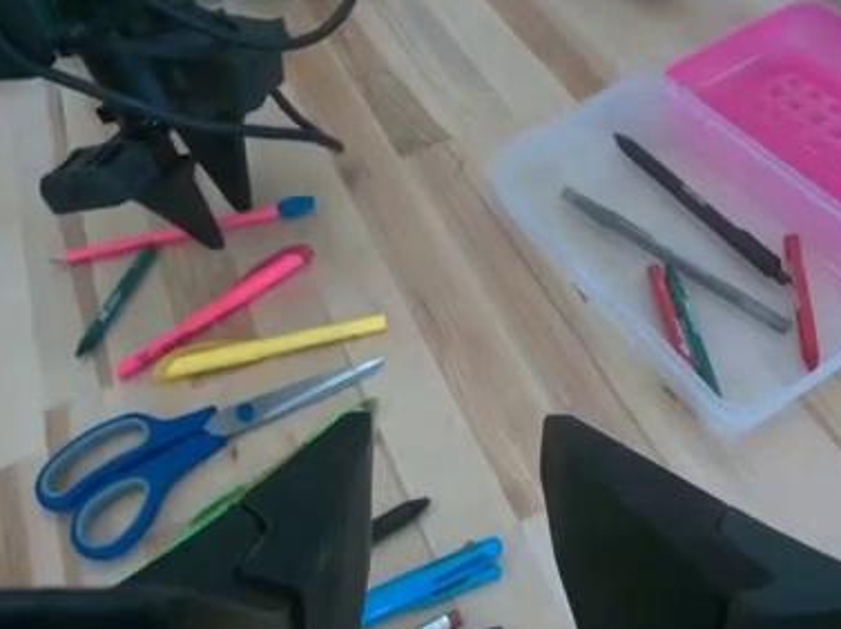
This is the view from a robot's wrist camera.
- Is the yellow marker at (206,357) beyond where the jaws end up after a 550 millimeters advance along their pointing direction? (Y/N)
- N
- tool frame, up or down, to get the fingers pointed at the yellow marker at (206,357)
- down
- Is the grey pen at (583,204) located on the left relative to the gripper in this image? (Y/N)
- N
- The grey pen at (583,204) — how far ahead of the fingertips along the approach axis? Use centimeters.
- 35.1 centimeters
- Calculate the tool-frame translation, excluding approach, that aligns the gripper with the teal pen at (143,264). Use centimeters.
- left 17.3 centimeters and down 7.9 centimeters
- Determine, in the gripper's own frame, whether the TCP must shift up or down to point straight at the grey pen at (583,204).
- down
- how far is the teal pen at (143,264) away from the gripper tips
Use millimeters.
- 411 millimeters
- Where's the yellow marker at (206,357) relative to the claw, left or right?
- left
